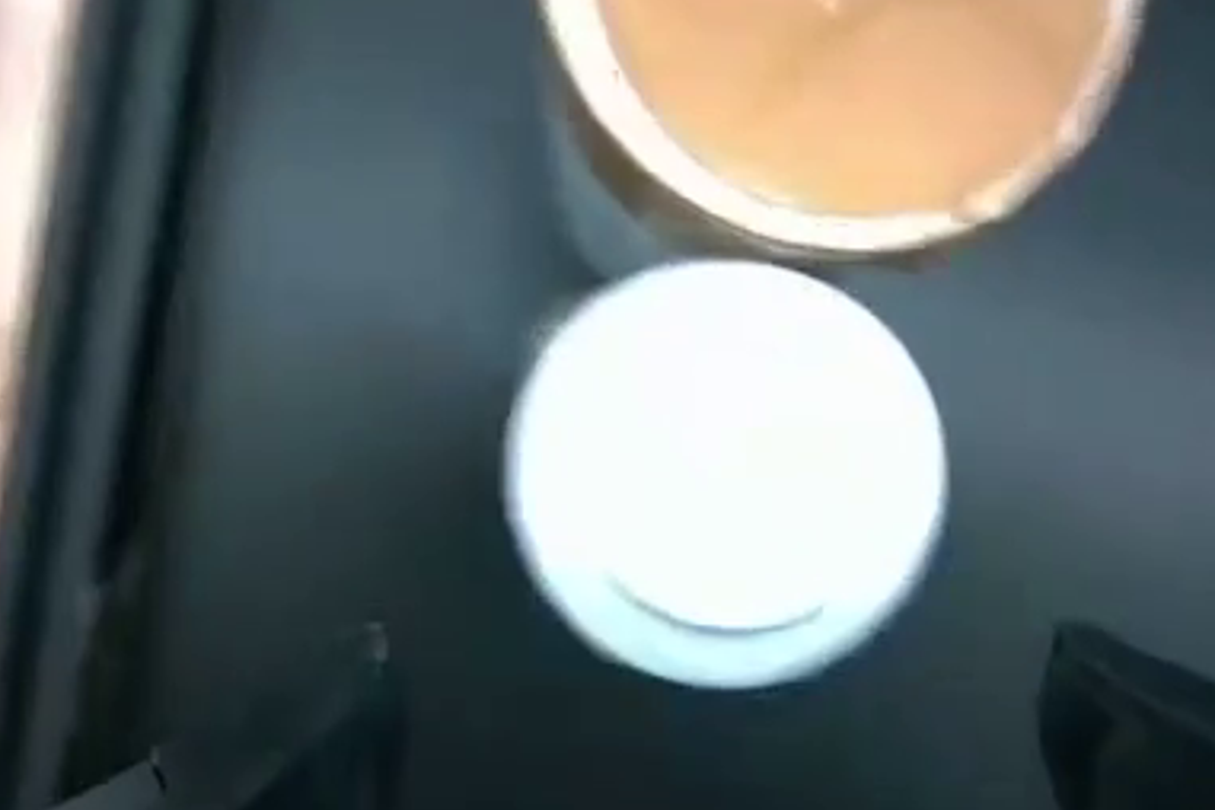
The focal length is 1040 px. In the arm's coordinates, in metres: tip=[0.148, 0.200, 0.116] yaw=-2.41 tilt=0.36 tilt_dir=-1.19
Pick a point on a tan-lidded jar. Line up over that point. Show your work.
Tan-lidded jar: at (843, 62)
Spot straight below the gripper: (719, 677)
Gap right in the picture: about 0.011 m
Gap up in the picture: about 0.063 m
Picture right, in the arm's axes = (cos(yaw), sin(yaw)) = (cos(-2.41), sin(-2.41)) = (-0.744, -0.668)
Picture up, in the arm's axes = (-sin(yaw), cos(yaw)) = (0.668, -0.744)
Move = gap right * picture right + gap up * picture up = 0.011 * (-0.744, -0.668) + 0.063 * (0.668, -0.744) = (0.034, -0.054) m
Goal = tip + move = (0.148, 0.200) + (0.034, -0.054) = (0.182, 0.146) m
Distance to move = sqrt(0.034^2 + (-0.054)^2) = 0.064 m
Lined up before moving (within 0.02 m)? 0.064 >= 0.02, so no
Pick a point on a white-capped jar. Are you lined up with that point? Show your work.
White-capped jar: at (722, 473)
Spot straight below the gripper: (719, 677)
Gap right in the picture: about 0.000 m
Gap up in the picture: about 0.022 m
Picture right, in the arm's axes = (cos(yaw), sin(yaw)) = (cos(-2.41), sin(-2.41)) = (-0.744, -0.668)
Picture up, in the arm's axes = (-sin(yaw), cos(yaw)) = (0.668, -0.744)
Move = gap right * picture right + gap up * picture up = 0.000 * (-0.744, -0.668) + 0.022 * (0.668, -0.744) = (0.015, -0.016) m
Goal = tip + move = (0.148, 0.200) + (0.015, -0.016) = (0.163, 0.184) m
Distance to move = sqrt(0.015^2 + (-0.016)^2) = 0.022 m
Lined up (within 0.02 m)? 0.022 >= 0.02, so no
